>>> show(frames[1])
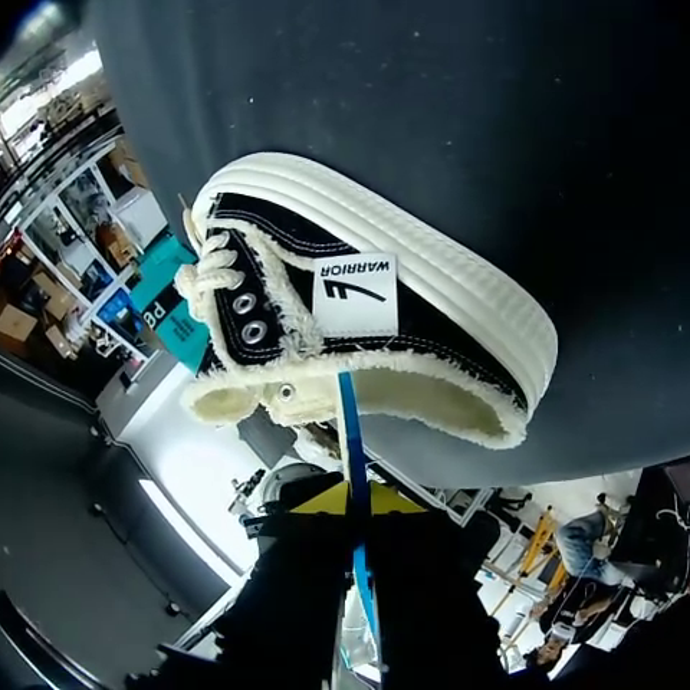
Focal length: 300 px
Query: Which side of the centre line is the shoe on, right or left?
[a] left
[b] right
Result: b
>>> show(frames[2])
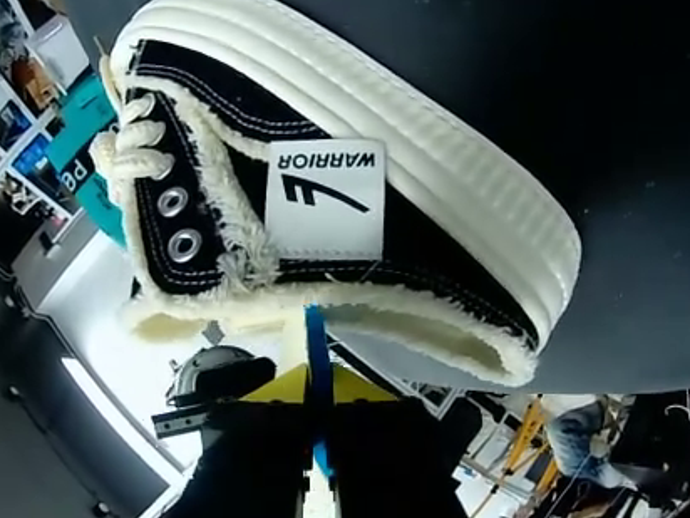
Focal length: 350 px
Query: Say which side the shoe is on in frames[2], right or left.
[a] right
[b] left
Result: b
